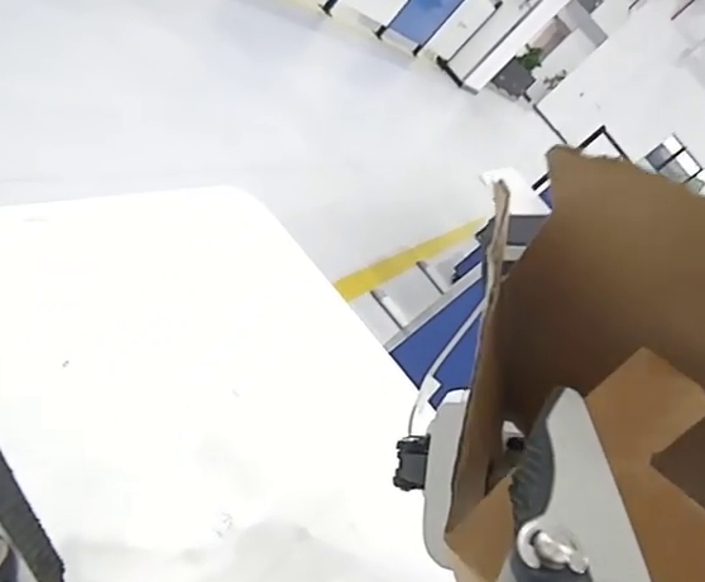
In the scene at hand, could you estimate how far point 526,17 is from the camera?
19.947 feet

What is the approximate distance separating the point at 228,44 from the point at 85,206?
3018 millimetres

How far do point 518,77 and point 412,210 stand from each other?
3996 mm

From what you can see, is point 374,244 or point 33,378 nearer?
point 33,378

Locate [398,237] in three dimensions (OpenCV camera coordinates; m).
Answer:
(0.240, -0.271, 3.300)

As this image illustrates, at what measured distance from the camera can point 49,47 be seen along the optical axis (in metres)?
2.087

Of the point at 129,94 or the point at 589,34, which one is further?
the point at 589,34

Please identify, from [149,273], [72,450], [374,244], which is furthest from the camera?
[374,244]

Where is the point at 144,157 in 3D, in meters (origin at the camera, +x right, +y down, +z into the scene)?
(-0.694, -0.447, 2.058)

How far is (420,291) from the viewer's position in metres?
3.057

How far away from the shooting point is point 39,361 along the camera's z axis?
410mm

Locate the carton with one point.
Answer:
(655, 515)

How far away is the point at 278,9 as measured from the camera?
14.647 ft

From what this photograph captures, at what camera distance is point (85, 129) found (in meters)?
1.926

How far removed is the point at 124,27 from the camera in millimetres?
2586

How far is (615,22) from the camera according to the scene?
21.966 feet

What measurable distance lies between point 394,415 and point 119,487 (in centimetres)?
38.0

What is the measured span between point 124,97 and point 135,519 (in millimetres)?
2124
